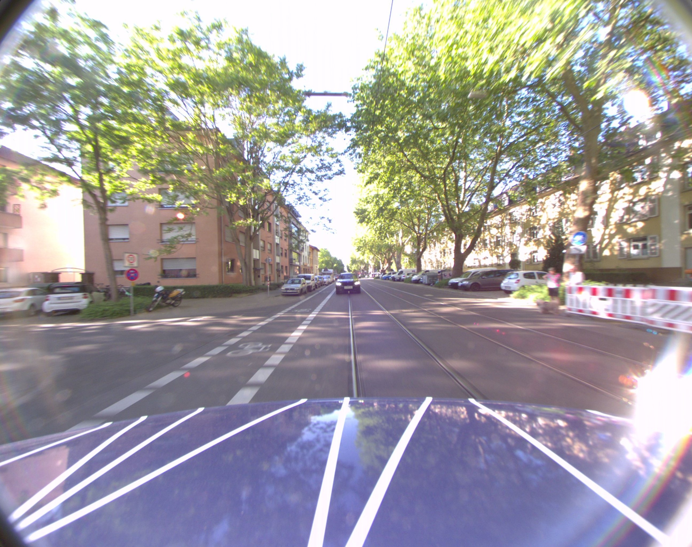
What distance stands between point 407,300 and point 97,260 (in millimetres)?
24681

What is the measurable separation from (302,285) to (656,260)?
26668 millimetres

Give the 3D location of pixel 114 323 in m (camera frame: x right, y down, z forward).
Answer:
(-9.80, 1.99, 10.24)

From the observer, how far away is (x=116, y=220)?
64.8 ft

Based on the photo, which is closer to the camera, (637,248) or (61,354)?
(61,354)

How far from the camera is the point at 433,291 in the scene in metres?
20.6

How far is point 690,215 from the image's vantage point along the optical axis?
16.9 m

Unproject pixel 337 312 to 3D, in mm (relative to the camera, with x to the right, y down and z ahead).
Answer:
(-432, 1576, 10521)

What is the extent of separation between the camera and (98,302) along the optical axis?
13525mm

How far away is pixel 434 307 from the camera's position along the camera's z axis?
36.0 ft

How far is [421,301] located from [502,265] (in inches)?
1170

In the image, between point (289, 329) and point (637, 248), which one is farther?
point (637, 248)

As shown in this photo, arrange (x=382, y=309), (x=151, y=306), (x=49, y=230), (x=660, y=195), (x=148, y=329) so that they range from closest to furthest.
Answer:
(x=148, y=329) → (x=382, y=309) → (x=151, y=306) → (x=660, y=195) → (x=49, y=230)

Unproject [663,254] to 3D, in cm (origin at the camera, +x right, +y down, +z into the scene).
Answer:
(2261, -158, 1736)

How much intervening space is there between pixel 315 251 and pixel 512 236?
53088 millimetres

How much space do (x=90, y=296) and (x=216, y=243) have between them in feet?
27.7

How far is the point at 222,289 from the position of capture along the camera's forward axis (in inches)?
668

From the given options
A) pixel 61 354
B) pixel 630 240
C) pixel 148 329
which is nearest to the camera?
pixel 61 354

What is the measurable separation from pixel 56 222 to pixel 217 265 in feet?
60.7

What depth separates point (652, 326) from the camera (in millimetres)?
5725

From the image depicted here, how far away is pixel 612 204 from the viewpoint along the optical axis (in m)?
20.8

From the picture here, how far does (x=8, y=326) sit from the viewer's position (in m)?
10.3
